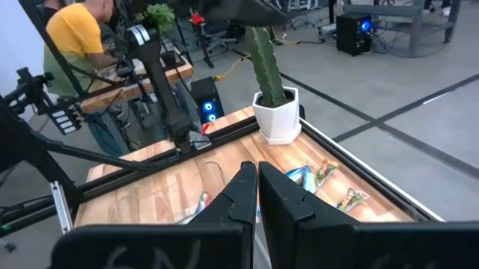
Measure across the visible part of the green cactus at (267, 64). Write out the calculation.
Real size ≈ 6.2 cm
Edge pixels: (253, 68), (276, 62)
Apparent size = √((276 − 253)² + (68 − 62)²) = 24 px
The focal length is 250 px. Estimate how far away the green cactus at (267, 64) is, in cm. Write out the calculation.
Depth = focal length × real size / apparent size = 250 × 6.2 / 24 = 64.6 cm
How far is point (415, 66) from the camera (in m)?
2.70
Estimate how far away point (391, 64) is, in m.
2.86
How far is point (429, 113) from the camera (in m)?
2.00
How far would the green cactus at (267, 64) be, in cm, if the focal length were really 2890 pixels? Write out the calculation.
Depth = focal length × real size / apparent size = 2890 × 6.2 / 24 = 746.6 cm
